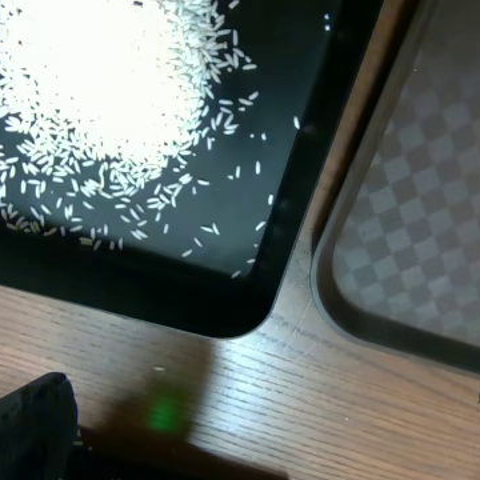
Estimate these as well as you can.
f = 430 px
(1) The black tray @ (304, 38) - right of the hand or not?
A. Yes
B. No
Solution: A. Yes
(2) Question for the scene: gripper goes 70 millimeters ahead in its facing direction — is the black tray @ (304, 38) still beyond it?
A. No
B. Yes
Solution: B. Yes
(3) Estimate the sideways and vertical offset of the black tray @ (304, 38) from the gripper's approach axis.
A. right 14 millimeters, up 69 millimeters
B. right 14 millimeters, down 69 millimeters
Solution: A. right 14 millimeters, up 69 millimeters
